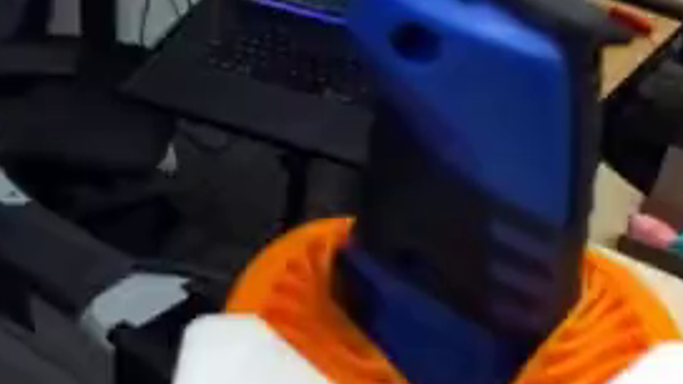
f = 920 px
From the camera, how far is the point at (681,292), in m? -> I'd estimate 0.851 m.
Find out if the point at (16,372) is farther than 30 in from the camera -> No
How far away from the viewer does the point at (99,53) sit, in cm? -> 208.2 cm or so.
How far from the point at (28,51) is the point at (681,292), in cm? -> Best guess: 110.6 cm.
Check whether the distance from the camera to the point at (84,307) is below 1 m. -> Yes
